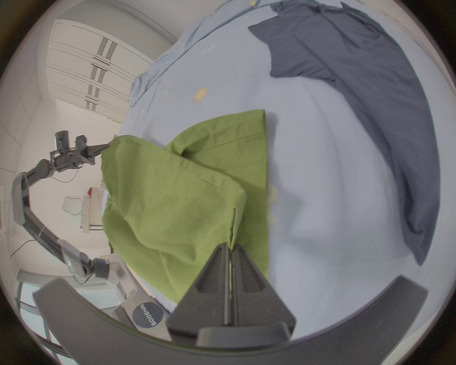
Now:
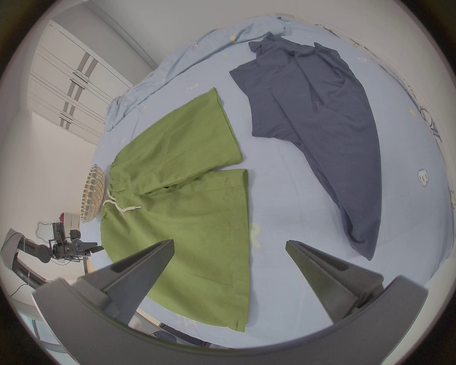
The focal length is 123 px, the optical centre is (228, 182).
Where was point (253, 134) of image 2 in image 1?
[272, 73]
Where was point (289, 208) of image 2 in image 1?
[322, 164]
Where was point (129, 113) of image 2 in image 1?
[151, 87]
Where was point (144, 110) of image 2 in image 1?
[164, 80]
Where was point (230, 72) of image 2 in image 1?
[248, 27]
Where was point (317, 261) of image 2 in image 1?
on the gripper
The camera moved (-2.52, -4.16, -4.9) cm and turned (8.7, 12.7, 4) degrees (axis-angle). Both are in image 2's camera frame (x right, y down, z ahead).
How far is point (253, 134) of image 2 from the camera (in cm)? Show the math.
In image 1: (272, 73)
Lens distortion: too large to triangulate
Depth by eye ≈ 20.7 cm
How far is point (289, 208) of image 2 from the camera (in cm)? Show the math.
In image 1: (322, 164)
Lens distortion: too large to triangulate
Depth by eye ≈ 15.6 cm
